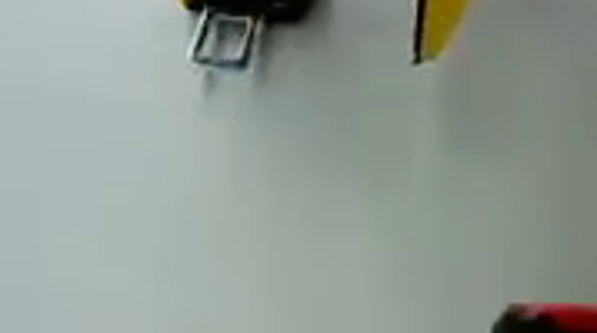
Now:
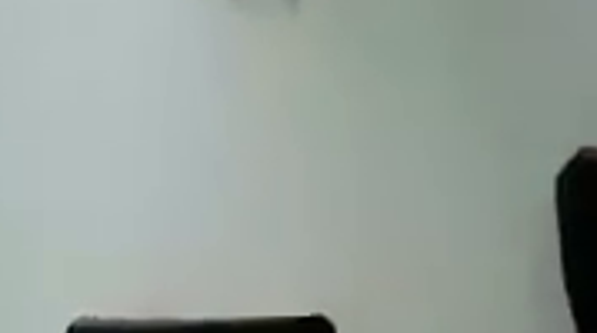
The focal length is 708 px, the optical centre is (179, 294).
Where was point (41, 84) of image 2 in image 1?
[41, 216]
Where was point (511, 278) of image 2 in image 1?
out of view
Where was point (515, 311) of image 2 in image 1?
out of view
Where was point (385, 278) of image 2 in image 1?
out of view
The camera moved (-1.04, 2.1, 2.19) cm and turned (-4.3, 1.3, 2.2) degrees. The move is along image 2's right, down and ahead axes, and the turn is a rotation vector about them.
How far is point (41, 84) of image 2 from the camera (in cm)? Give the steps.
In image 1: (41, 216)
Lens distortion: too large to triangulate
Estimated depth ≈ 19.2 cm
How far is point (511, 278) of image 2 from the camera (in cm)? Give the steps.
In image 1: out of view, so can't triangulate
Estimated depth ≈ 15.8 cm
